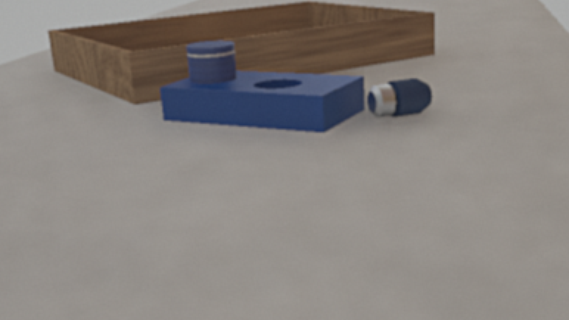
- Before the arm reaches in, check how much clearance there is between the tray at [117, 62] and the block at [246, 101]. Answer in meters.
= 0.03
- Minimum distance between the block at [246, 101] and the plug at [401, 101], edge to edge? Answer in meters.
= 0.01
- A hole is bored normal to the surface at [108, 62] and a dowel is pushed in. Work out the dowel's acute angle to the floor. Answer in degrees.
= 0
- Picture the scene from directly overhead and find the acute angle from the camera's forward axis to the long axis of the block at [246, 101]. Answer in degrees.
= 61
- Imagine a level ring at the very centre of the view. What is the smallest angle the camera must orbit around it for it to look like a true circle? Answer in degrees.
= 74
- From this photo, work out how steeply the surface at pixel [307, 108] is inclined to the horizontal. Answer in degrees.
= 90
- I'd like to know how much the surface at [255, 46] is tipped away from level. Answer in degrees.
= 90
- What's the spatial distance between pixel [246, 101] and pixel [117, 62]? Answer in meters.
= 0.14
